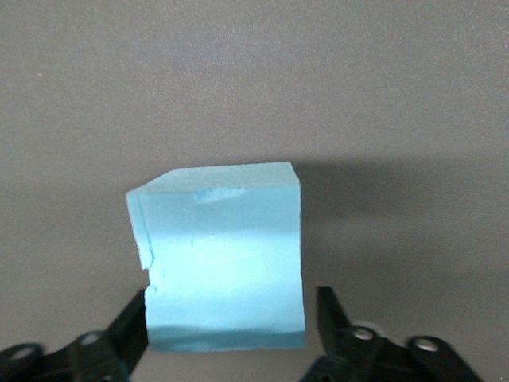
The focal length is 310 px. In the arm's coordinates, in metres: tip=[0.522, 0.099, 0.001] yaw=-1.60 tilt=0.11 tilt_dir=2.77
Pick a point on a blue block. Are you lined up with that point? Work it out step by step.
Blue block: pixel (216, 230)
Spot straight below the gripper: (238, 303)
Gap right in the picture ≈ 0.002 m
Gap up in the picture ≈ 0.063 m
Picture right, in the arm's axes = (cos(yaw), sin(yaw)) = (cos(-1.60), sin(-1.60)) = (-0.029, -1.000)
Picture up, in the arm's axes = (-sin(yaw), cos(yaw)) = (1.000, -0.029)
Move = gap right * picture right + gap up * picture up = 0.002 * (-0.029, -1.000) + 0.063 * (1.000, -0.029) = (0.063, -0.004) m
Goal = tip + move = (0.522, 0.099) + (0.063, -0.004) = (0.585, 0.095) m
Length of the move = sqrt(0.063^2 + (-0.004)^2) = 0.063 m
Lined up (within 0.02 m)? 0.063 >= 0.02, so no
